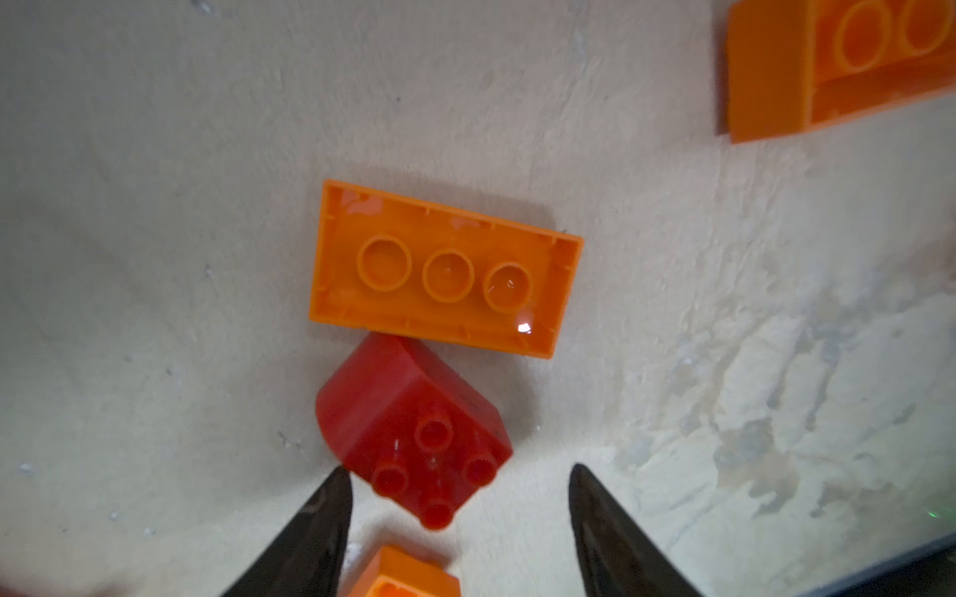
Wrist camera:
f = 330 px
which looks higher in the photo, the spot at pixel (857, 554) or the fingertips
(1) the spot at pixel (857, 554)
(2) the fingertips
2

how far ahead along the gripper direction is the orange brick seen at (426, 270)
0.012 meters

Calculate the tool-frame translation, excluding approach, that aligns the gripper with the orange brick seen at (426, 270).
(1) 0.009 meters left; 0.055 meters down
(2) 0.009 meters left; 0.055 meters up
2

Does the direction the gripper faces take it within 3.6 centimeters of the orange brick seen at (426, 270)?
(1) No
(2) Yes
1

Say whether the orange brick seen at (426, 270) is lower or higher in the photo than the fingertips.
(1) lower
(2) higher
2

